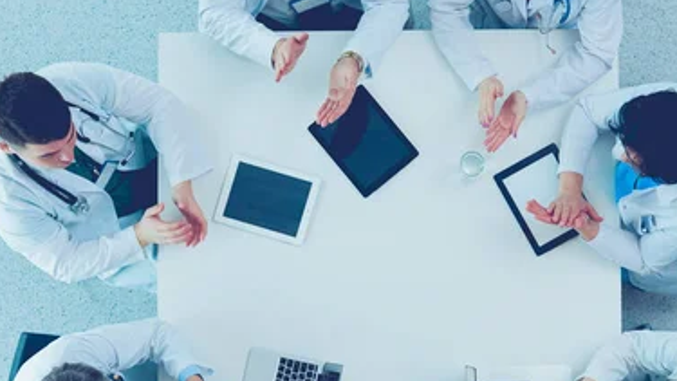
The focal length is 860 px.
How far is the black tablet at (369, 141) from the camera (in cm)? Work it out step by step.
Edges: (313, 121), (373, 193)
Physical size: about 22.1 cm
Size in pixels = sqrt((373 - 313)^2 + (193 - 121)^2) = 94 px
Distance from the camera = focal length * physical size / size in pixels = 860 * 22.1 / 94 = 202.2 cm
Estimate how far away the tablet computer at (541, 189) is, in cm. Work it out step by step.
Edges: (522, 158), (567, 242)
Physical size: about 22.7 cm
Size in pixels = sqrt((567 - 522)^2 + (242 - 158)^2) = 95 px
Distance from the camera = focal length * physical size / size in pixels = 860 * 22.7 / 95 = 205.5 cm
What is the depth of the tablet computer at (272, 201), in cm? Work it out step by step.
Edges: (222, 186), (311, 214)
Physical size: about 21.9 cm
Size in pixels = sqrt((311 - 222)^2 + (214 - 186)^2) = 93 px
Distance from the camera = focal length * physical size / size in pixels = 860 * 21.9 / 93 = 202.5 cm
